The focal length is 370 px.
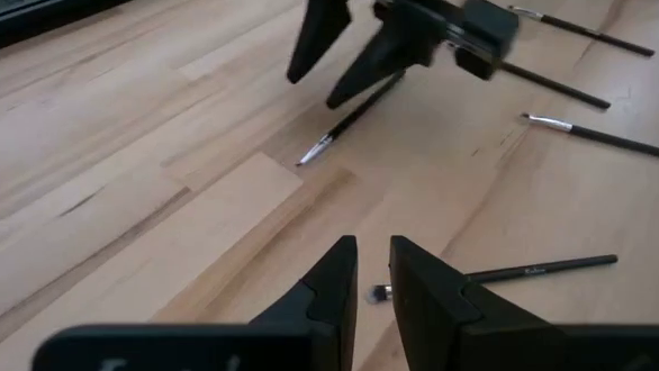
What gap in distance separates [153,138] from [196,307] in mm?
129

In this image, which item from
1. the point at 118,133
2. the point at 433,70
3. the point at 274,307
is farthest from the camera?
the point at 433,70

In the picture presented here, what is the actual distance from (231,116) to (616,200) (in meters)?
0.266

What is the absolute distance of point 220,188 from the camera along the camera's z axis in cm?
22.7

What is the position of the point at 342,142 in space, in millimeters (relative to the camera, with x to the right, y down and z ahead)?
(9, -30, 253)

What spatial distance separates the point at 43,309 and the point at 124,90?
17.1cm

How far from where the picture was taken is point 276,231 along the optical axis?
0.684ft

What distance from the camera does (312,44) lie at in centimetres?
25.6

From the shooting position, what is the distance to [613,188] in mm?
231

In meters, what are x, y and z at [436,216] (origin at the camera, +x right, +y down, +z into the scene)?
(0.064, 0.019, 0.216)

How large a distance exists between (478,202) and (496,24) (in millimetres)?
102

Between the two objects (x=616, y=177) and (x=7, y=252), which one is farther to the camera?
(x=616, y=177)

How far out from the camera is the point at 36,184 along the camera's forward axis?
8.91 inches

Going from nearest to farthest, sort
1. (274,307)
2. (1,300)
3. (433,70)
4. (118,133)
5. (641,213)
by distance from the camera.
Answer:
1. (274,307)
2. (1,300)
3. (641,213)
4. (118,133)
5. (433,70)

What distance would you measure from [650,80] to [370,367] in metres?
0.344

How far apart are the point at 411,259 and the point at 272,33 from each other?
0.308m

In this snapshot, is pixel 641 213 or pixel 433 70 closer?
pixel 641 213

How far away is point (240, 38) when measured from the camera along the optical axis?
1.095 ft

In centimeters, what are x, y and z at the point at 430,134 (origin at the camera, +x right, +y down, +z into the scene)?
(7.2, -3.7, 26.0)

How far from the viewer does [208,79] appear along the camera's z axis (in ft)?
0.966

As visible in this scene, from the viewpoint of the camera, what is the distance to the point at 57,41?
324mm

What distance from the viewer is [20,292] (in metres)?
0.184

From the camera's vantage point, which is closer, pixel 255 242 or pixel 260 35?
pixel 255 242
